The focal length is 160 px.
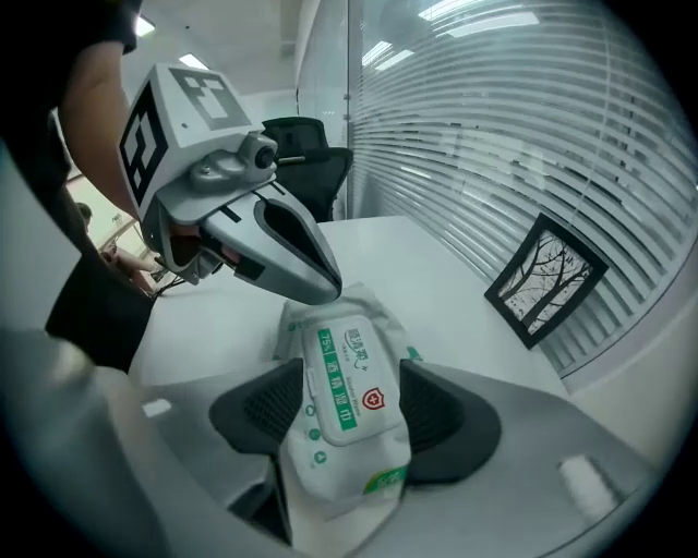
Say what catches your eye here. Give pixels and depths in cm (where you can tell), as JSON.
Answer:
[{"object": "wet wipes pack", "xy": [327, 468]}, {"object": "lid", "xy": [344, 370], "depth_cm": 12.4}]

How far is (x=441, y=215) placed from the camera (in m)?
0.375

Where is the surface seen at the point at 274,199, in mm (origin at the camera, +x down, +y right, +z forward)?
(-63, -61, 119)

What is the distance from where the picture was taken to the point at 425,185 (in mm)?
398

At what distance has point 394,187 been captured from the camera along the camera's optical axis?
543 mm

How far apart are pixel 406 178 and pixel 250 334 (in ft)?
1.871

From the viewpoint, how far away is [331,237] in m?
0.368

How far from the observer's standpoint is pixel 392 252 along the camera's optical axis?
0.328 metres

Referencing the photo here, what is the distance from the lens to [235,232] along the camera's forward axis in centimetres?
8.1

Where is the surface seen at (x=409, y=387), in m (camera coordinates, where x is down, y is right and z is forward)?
(0.057, 0.031, 0.074)

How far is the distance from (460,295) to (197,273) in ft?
1.118

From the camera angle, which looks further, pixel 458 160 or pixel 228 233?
pixel 458 160

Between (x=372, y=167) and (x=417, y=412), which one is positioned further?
(x=372, y=167)

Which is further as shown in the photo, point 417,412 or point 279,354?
point 279,354

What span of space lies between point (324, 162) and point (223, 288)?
62.9 cm

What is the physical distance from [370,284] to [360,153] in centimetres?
77.8

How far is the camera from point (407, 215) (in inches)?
20.15

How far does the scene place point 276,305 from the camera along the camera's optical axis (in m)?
0.222
